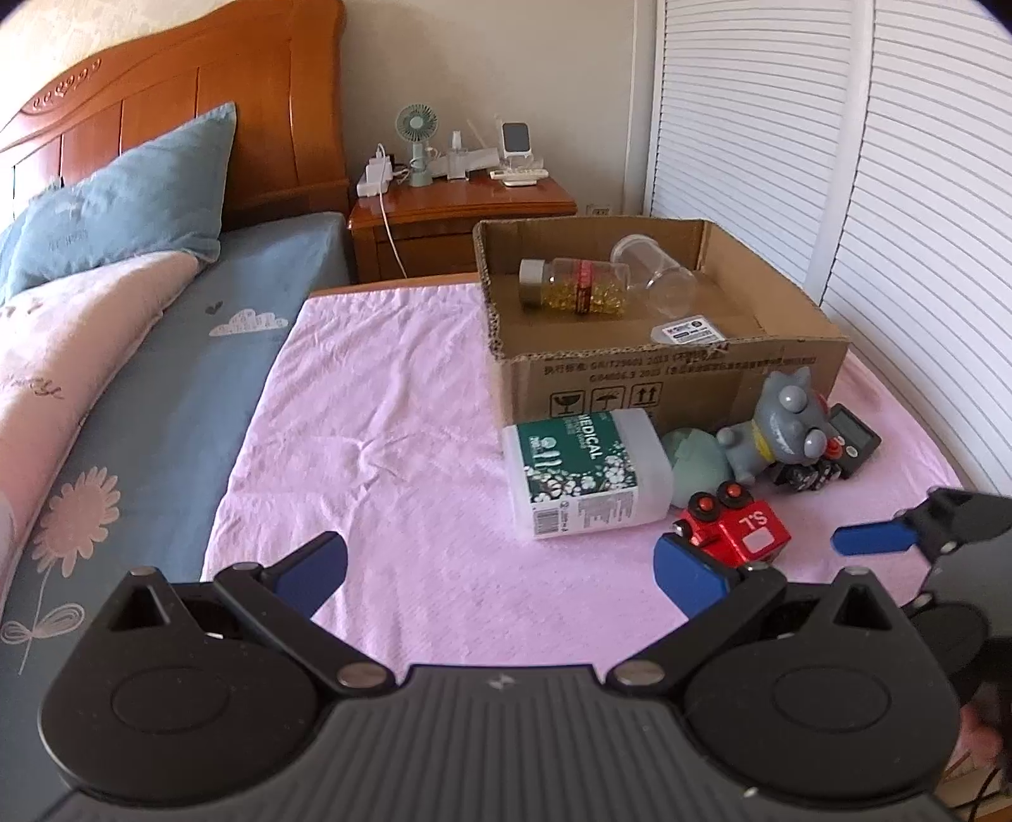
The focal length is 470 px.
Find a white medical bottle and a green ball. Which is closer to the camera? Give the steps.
White medical bottle: at (586, 472), depth ≈ 23.3 cm
Green ball: at (696, 465), depth ≈ 25.8 cm
Depths: 23.3 < 25.8
Answer: white medical bottle
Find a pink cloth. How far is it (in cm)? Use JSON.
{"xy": [380, 443], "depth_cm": 30.7}
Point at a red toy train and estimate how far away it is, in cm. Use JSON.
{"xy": [734, 528], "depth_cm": 21.8}
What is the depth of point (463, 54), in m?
0.946
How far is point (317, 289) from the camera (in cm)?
73.0
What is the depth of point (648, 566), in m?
0.236
